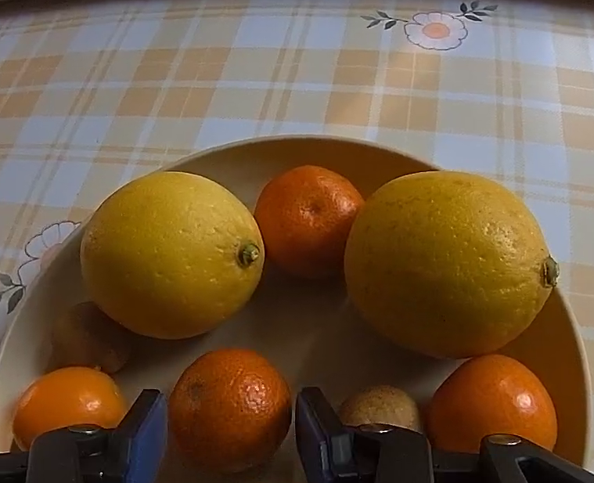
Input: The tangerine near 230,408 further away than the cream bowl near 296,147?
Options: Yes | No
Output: No
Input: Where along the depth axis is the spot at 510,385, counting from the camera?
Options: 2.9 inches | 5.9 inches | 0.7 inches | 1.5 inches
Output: 5.9 inches
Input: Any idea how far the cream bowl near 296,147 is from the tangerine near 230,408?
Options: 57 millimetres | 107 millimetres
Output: 107 millimetres
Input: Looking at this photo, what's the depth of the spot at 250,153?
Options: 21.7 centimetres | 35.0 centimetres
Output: 21.7 centimetres
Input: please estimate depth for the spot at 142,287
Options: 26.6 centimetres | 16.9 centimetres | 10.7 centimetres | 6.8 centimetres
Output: 16.9 centimetres
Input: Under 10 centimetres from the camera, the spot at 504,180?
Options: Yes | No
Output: No
